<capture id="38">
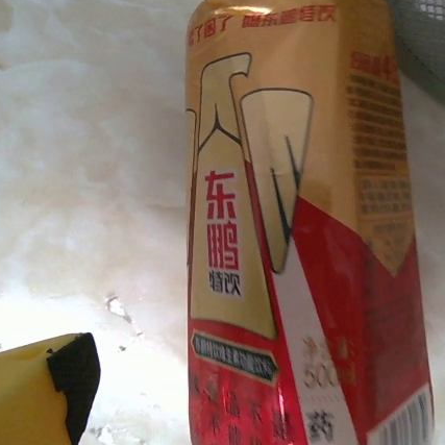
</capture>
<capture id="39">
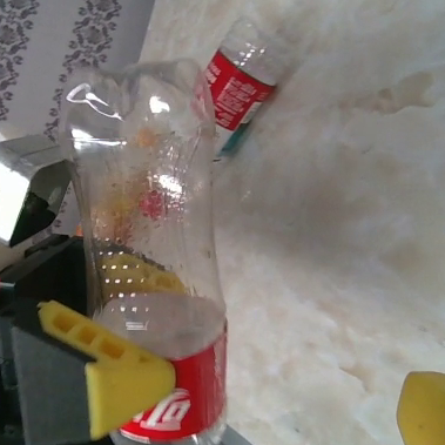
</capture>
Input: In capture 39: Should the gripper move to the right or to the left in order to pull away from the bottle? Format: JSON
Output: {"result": "right"}
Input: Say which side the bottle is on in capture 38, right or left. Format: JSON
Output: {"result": "right"}
